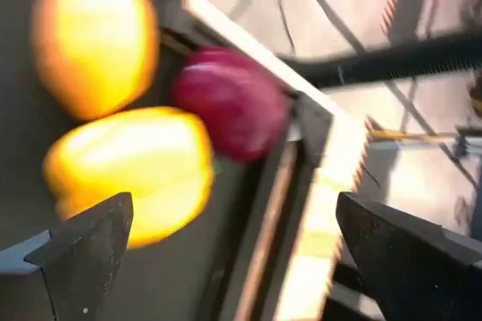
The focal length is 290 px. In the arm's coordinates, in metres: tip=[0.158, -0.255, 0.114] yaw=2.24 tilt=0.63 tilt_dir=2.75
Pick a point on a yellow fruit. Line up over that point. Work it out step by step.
Yellow fruit: at (139, 152)
Spot straight below the gripper: (174, 188)
Gap right in the picture ≈ -0.018 m
Gap up in the picture ≈ 0.021 m
Picture right, in the arm's axes = (cos(yaw), sin(yaw)) = (cos(2.24), sin(2.24)) = (-0.620, 0.784)
Picture up, in the arm's axes = (-sin(yaw), cos(yaw)) = (-0.784, -0.620)
Move = gap right × picture right + gap up × picture up = -0.018 × (-0.620, 0.784) + 0.021 × (-0.784, -0.620) = (-0.005, -0.027) m
New position = tip + move = (0.158, -0.255) + (-0.005, -0.027) = (0.153, -0.282) m
Distance to move = √((-0.005)² + (-0.027)²) = 0.027 m
Lined up before the move (within 0.02 m)? 0.027 ≥ 0.02, so no
